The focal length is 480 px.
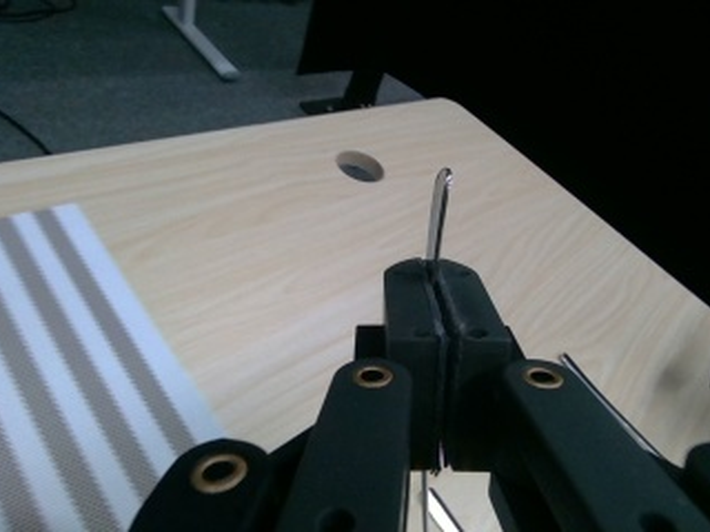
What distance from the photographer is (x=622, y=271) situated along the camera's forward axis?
0.495 meters

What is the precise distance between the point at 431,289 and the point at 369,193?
14.03 inches

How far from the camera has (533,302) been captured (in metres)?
0.417

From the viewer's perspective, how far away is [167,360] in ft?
0.924

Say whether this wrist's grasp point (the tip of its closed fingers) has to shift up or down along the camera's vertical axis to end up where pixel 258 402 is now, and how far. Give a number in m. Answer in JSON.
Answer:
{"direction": "down", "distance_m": 0.071}

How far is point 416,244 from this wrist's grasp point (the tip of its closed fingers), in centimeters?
30.9

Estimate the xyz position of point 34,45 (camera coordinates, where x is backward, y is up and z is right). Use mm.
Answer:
(-1579, 700, -1013)

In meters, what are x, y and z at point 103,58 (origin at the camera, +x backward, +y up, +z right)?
(-1.645, 0.691, -0.835)

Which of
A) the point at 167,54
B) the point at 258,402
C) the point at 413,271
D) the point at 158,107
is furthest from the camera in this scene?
the point at 167,54

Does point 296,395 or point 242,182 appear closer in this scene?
point 296,395

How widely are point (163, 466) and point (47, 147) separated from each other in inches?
52.63

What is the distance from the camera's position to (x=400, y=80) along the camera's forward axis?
5.945 feet

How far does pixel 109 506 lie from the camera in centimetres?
22.6

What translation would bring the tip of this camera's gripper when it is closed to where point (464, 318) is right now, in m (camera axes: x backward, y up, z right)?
(0.029, -0.002, 0.003)

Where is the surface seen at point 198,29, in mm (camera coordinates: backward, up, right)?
(-1981, 957, -630)

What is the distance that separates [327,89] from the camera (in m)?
1.969

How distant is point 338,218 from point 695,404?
345mm

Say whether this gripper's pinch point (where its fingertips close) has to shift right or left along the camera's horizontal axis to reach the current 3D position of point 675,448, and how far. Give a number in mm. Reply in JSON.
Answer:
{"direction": "right", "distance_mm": 229}

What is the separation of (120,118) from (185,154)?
4.090ft

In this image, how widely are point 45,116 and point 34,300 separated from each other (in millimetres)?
1353

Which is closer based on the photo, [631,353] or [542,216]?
[631,353]

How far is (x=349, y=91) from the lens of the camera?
173.6 centimetres

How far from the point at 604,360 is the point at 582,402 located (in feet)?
1.261

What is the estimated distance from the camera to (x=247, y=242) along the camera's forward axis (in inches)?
14.23

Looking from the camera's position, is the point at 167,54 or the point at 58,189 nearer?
the point at 58,189

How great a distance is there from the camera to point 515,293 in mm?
418

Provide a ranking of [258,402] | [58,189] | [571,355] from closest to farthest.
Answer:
[258,402]
[58,189]
[571,355]
